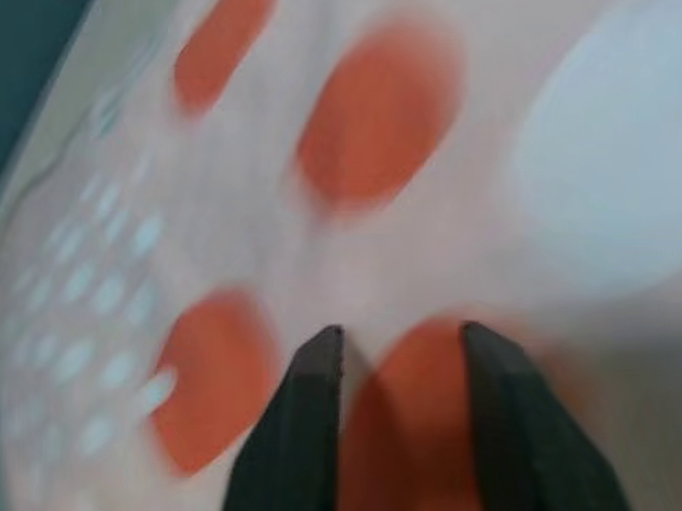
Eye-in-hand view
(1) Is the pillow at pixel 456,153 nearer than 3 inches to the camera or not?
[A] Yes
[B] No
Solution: [B] No
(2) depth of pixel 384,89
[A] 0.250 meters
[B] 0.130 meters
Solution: [B] 0.130 meters
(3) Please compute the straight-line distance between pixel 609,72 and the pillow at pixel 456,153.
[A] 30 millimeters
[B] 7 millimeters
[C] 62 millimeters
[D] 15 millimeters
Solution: [A] 30 millimeters
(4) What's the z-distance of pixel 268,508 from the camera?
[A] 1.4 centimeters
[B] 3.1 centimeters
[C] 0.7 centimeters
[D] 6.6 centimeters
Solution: [D] 6.6 centimeters
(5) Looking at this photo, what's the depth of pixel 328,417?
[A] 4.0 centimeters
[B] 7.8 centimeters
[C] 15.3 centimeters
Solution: [B] 7.8 centimeters
